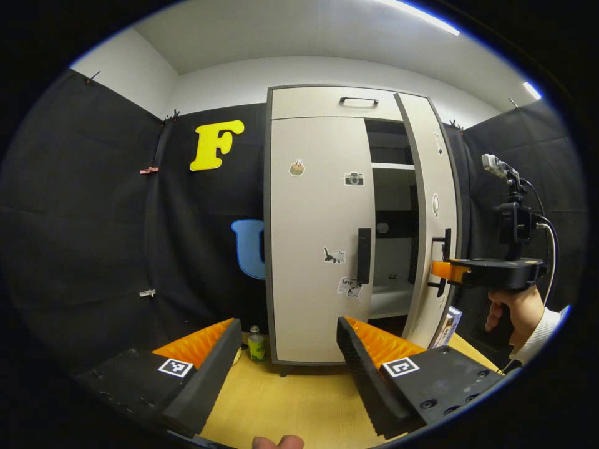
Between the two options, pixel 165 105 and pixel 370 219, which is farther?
pixel 165 105

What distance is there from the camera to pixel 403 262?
75.6 cm

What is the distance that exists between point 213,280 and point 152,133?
0.968 m

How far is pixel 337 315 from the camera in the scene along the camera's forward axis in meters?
0.486

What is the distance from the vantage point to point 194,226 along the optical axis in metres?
0.864

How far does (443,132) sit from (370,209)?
1.190 ft

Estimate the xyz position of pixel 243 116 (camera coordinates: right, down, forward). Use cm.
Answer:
(-28.8, -64.4, 88.5)

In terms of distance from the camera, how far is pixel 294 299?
48.9cm

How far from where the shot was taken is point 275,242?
48.4cm

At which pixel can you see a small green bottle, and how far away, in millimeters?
(256, 344), 612 millimeters

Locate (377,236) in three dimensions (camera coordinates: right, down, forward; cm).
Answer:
(30.9, 5.1, 76.2)

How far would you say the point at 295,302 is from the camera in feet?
1.605

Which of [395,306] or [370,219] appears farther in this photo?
[395,306]

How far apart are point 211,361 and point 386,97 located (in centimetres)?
72.6

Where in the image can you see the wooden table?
(288, 405)

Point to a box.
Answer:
[448, 325]

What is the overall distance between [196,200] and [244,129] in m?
0.462

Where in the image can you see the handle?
[445,247]

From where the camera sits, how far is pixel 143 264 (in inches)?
29.58

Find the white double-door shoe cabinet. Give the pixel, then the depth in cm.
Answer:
(319, 106), 47.9 cm

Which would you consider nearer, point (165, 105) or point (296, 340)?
point (296, 340)

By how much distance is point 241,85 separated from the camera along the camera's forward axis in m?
0.908
